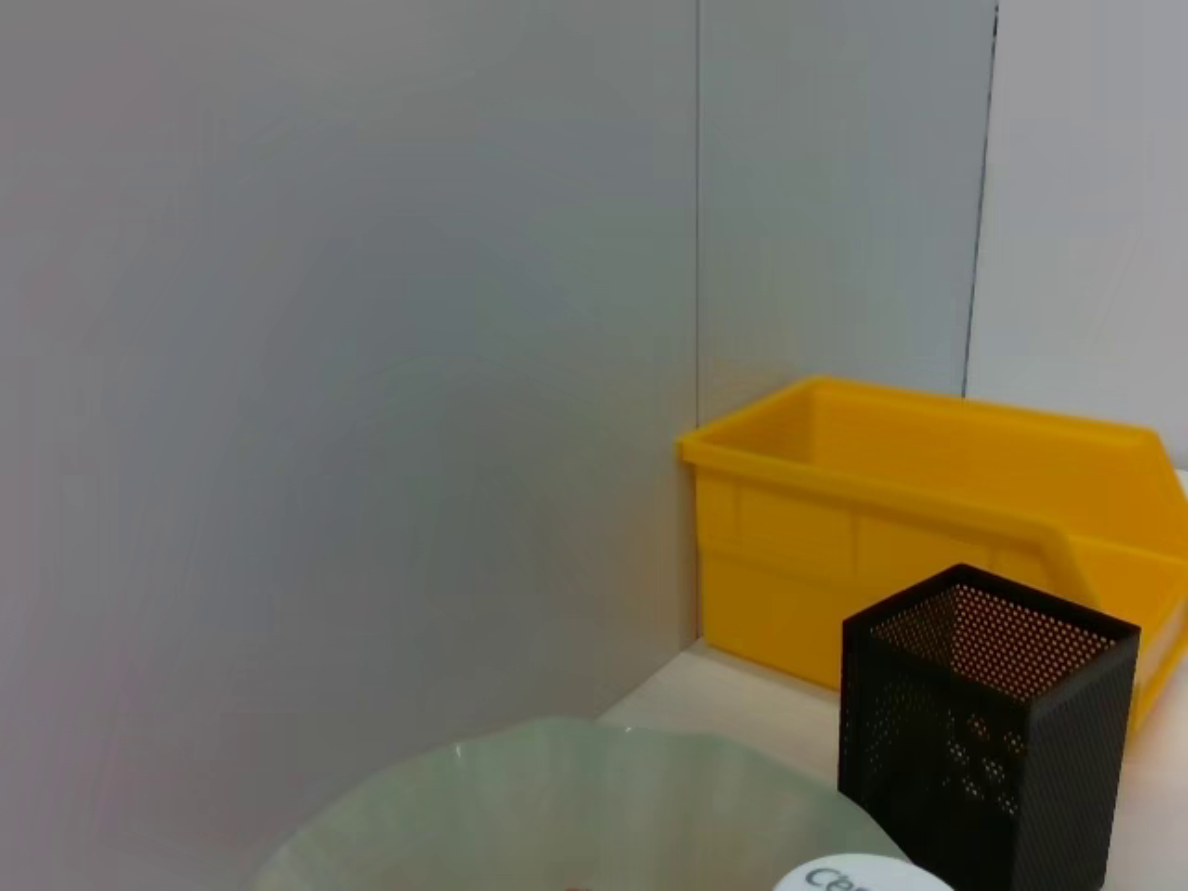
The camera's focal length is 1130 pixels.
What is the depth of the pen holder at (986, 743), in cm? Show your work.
Real span ≈ 9.6 cm
Edges: (839, 712), (1123, 748)
Span in pixels = √((1123 − 839)² + (748 − 712)²) = 286 px
Depth = focal length × real span ÷ span in pixels = 1130 × 9.6 ÷ 286 = 37.9 cm
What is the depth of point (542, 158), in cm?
44.1
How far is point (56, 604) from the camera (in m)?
0.309
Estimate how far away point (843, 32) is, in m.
0.629
